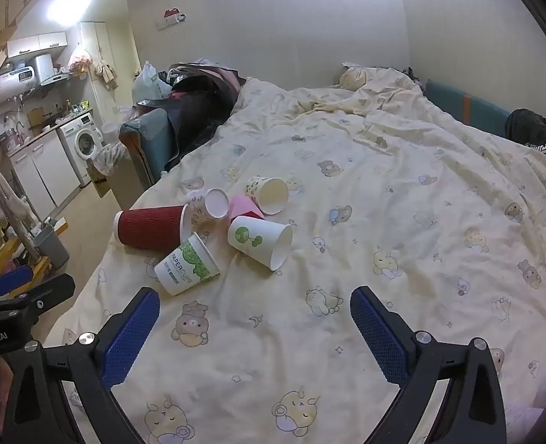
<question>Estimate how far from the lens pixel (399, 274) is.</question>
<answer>Roughly 310 mm from the viewpoint.</answer>
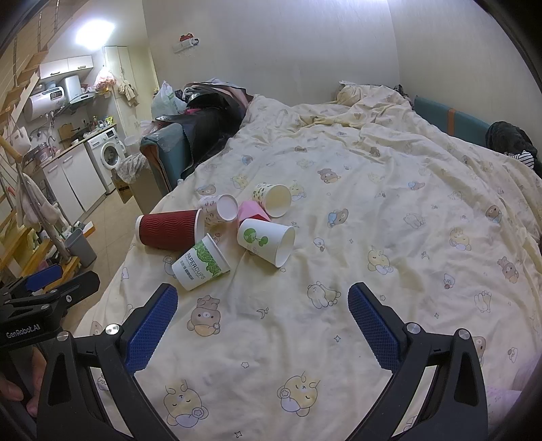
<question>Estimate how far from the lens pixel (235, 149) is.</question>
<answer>Roughly 718 mm from the viewpoint.</answer>
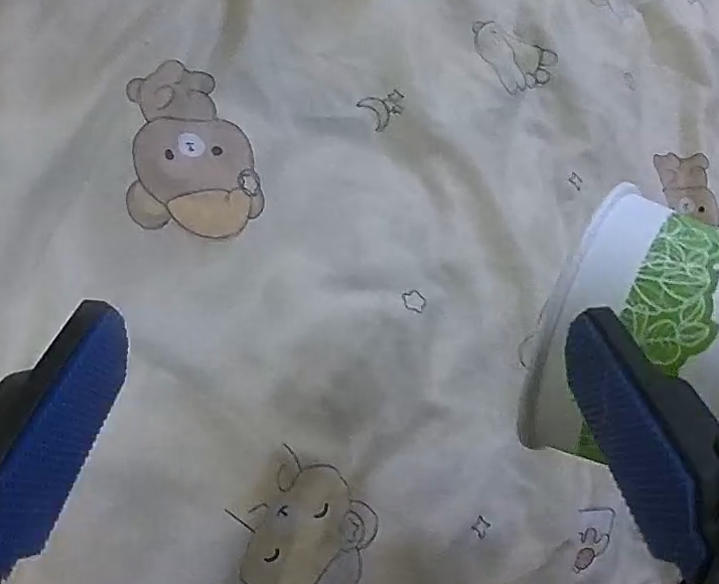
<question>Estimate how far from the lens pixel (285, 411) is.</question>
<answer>Roughly 205 mm from the viewpoint.</answer>
